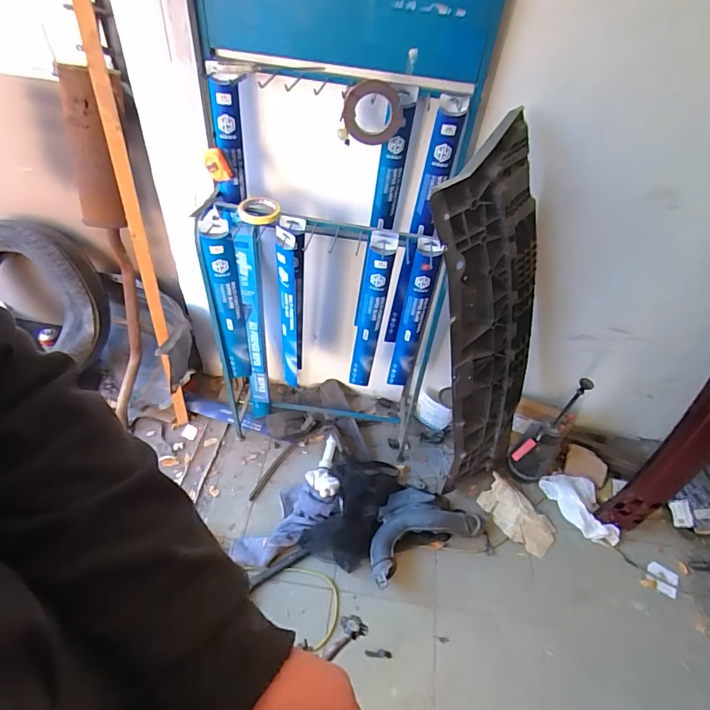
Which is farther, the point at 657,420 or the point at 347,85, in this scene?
the point at 657,420

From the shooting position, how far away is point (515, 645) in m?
1.258

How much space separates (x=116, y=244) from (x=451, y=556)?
1.420 metres

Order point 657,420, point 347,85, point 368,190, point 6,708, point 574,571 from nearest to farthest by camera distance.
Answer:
point 6,708 < point 347,85 < point 368,190 < point 574,571 < point 657,420

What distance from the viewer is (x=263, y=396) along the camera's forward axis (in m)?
1.542

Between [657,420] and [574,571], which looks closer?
[574,571]

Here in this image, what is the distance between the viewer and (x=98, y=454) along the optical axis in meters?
0.308

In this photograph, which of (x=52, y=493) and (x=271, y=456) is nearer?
(x=52, y=493)

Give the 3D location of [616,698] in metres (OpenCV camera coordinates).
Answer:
(0.696, 0.915, 1.191)

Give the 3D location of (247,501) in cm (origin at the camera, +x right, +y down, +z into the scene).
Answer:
(-35.2, 47.9, 145.9)

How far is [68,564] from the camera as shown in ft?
0.899

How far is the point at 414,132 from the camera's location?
99.5 cm

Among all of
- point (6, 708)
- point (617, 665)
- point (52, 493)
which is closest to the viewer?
point (6, 708)

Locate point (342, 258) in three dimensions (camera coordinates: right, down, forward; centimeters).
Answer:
(-3.4, -27.4, 127.4)

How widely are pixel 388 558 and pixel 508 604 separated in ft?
1.257

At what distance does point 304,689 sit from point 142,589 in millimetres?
122

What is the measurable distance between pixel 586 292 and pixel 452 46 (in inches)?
31.46

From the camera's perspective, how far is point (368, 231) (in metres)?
1.061

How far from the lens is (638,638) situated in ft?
4.249

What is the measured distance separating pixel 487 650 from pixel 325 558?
20.28 inches

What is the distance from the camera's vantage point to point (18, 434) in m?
0.279

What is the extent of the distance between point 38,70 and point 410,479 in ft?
5.241

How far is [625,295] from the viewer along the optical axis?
4.351ft
